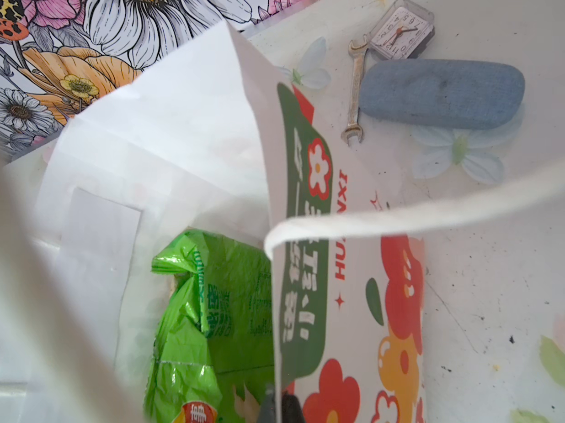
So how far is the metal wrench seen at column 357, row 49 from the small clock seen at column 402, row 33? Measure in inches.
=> Best guess: 2.5 in.
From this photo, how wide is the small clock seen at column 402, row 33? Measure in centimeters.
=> Roughly 6.5 cm.
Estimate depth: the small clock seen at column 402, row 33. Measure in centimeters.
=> Close to 36.3 cm.
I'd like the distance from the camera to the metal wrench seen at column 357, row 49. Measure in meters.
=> The depth is 0.408 m.
